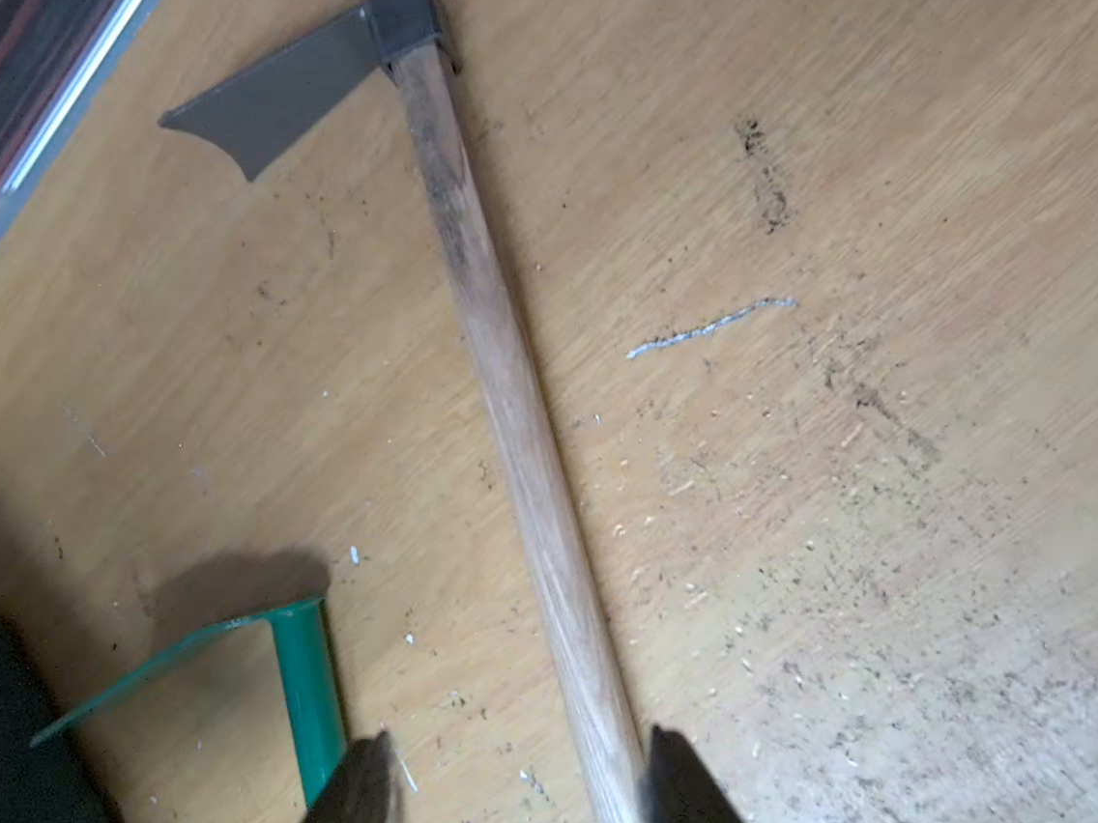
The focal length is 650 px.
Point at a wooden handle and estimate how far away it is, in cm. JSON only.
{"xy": [600, 718], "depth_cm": 24.4}
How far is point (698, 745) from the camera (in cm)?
24.6
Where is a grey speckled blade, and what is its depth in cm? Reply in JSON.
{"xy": [266, 106], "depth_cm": 30.1}
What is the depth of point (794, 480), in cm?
23.8
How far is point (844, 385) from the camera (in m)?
0.233
